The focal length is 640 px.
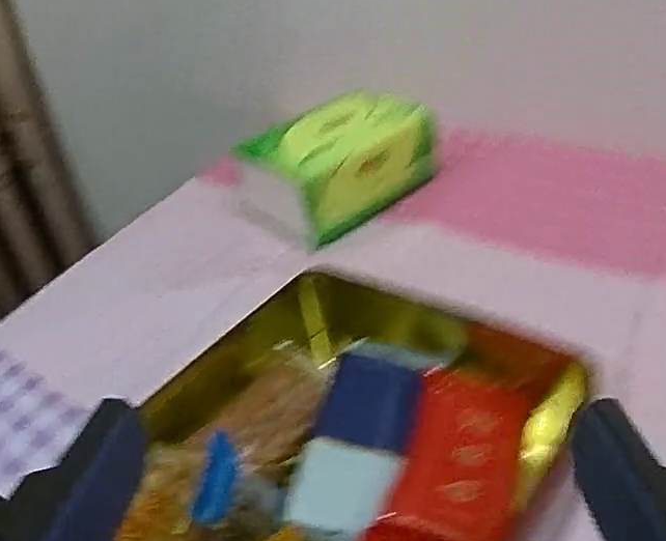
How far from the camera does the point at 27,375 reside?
1.323ft

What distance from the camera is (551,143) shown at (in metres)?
0.522

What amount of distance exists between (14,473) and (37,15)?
2.538 feet

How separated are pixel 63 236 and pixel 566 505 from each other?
39.51 inches

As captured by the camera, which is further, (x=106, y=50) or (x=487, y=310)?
(x=106, y=50)

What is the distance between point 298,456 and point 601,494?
0.220 metres

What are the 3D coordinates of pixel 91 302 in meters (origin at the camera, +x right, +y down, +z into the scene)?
(-0.182, 0.025, 0.459)

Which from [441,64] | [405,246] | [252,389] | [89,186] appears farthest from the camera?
[89,186]

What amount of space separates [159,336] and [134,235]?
0.474 ft

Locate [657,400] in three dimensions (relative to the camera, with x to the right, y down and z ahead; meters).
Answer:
(0.167, 0.069, 0.297)

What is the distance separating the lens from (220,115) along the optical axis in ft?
2.455

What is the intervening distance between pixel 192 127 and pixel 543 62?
47.1 centimetres

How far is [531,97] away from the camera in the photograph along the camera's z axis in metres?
0.509

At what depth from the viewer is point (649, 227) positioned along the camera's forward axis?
41.4 centimetres

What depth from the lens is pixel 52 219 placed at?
3.405 ft

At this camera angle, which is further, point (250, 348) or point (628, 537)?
point (250, 348)

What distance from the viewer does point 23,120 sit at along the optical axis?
3.094 feet

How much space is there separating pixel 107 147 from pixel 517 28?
684mm

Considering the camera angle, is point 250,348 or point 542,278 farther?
point 542,278

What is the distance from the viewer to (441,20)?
0.514 meters

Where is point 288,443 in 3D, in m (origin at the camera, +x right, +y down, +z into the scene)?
(-0.022, 0.083, 0.302)

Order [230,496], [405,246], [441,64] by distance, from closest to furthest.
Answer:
[230,496]
[405,246]
[441,64]

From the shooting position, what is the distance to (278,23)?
0.614 metres
